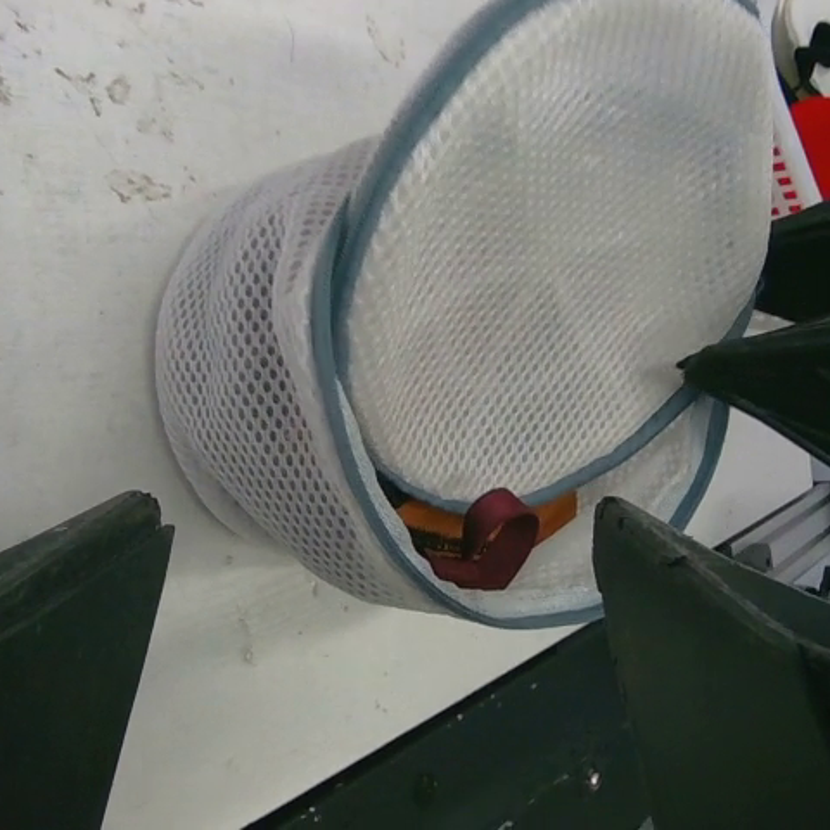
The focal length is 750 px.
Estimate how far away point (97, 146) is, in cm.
24.2
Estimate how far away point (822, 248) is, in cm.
25.4
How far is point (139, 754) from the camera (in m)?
0.24
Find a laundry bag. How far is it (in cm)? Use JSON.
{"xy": [443, 301], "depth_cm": 19.1}
